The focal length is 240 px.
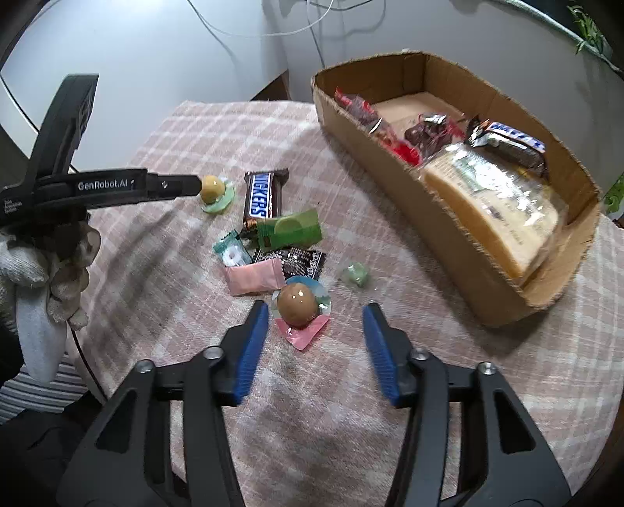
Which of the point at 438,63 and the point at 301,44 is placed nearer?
the point at 438,63

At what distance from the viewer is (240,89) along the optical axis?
1.636 feet

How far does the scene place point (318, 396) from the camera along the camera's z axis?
0.439 ft

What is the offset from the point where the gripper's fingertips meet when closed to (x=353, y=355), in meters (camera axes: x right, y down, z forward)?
(0.025, 0.034, 0.014)

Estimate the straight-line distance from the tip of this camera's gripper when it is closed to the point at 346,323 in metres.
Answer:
0.036

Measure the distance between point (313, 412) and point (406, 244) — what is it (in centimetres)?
13.6

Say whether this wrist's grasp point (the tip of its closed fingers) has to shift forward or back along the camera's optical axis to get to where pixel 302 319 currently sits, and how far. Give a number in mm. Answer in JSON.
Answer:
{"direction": "forward", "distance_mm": 20}

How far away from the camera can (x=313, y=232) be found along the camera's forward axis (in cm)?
18.0

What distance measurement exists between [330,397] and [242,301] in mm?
94

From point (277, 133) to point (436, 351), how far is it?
0.261 meters

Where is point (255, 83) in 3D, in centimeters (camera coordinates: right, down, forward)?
(-15.8, -44.6, 53.3)

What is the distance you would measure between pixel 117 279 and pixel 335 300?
24.0 cm

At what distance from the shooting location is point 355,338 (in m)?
0.149

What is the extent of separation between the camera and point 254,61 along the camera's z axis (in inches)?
19.04

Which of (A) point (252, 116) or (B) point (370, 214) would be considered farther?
(A) point (252, 116)

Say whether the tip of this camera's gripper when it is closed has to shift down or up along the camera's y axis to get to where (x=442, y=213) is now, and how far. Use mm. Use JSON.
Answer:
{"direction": "up", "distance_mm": 54}

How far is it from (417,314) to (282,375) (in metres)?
0.100

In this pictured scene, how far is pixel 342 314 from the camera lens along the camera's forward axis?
0.158 metres

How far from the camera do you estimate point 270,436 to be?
0.124 metres

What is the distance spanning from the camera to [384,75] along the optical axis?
0.217 metres

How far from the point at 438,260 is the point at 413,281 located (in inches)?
1.00

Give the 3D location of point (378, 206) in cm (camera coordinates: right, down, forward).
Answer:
(5.3, -3.3, 18.8)

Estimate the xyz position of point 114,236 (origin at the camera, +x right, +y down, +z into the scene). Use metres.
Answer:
(-0.261, -0.014, 0.235)

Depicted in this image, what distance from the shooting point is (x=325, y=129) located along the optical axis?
239mm

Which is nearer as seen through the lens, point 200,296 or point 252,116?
point 200,296

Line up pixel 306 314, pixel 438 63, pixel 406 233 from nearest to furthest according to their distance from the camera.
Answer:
pixel 306 314
pixel 406 233
pixel 438 63

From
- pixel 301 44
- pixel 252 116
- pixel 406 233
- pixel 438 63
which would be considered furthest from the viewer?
pixel 301 44
